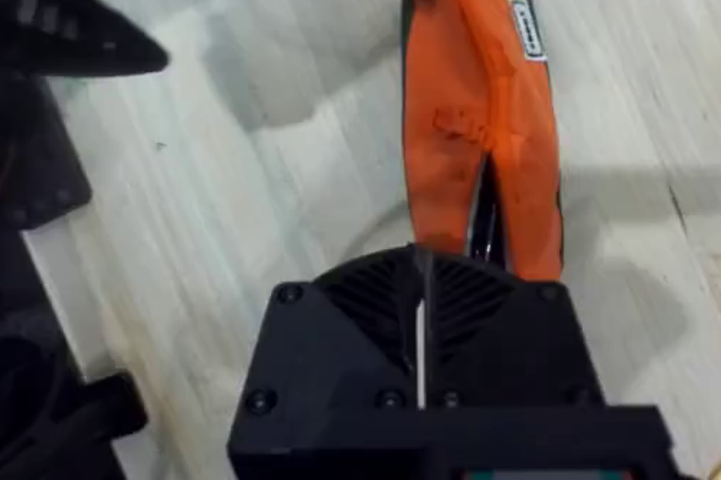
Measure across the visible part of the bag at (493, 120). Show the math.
Real span: about 8.9 cm
Edge pixels: (403, 124), (555, 118)
Span in the image = sqrt((555 - 403)^2 + (124 - 118)^2) = 152 px
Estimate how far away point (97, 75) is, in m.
0.20
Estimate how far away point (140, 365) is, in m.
0.40
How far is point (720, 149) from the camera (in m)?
0.33
